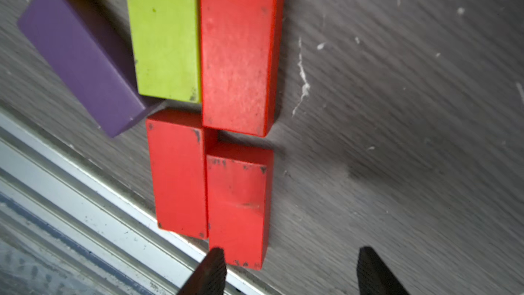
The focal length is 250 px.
The purple block seen at [70, 34], left or right of the fingertips, and how much, in cm? Return JSON. Use signs: + is left.
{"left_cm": 9.4}
From the jaws, how far left or right is the red building block seen at [240, 167], in cm? Return JSON. Count left as positive.
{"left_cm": 2.6}
how much further forward from fingertips to the purple block seen at [70, 34]
In cm, please. Return JSON.
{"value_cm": 4.3}
How far must the jaws travel forward to reach the level of the red building block seen at [240, 167], in cm? Return JSON.
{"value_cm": 2.7}
